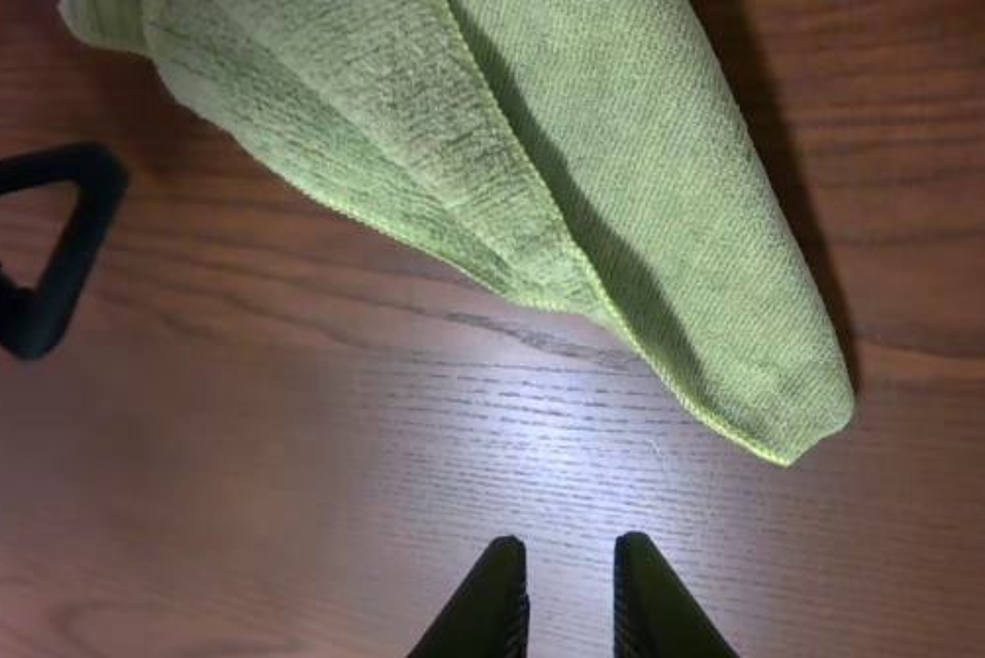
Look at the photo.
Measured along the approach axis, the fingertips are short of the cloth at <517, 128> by 12.5cm.
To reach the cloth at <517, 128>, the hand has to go left.
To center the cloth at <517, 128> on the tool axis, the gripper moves 1.4cm to the left and 5.3cm up.
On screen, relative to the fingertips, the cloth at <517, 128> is higher.
